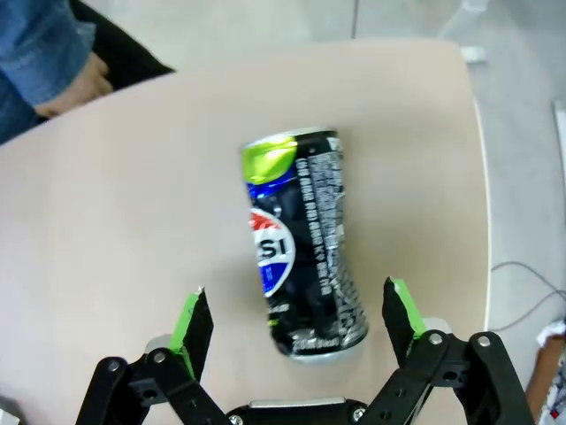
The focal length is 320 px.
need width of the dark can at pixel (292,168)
roughly 40mm
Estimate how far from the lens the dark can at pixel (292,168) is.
Roughly 138mm.
